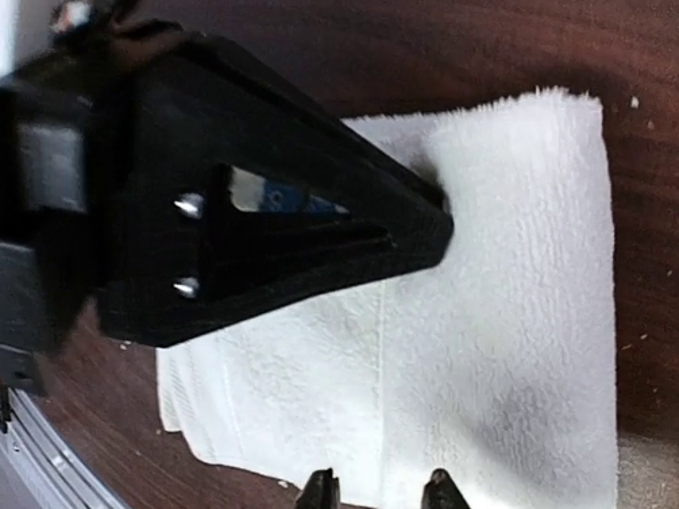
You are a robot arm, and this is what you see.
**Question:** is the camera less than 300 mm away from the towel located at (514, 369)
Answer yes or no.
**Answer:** Yes.

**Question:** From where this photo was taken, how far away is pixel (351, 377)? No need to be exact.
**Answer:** 142 mm.

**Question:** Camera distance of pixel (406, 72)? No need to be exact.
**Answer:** 141 mm.

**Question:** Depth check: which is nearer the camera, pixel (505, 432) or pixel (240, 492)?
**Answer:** Pixel (505, 432).

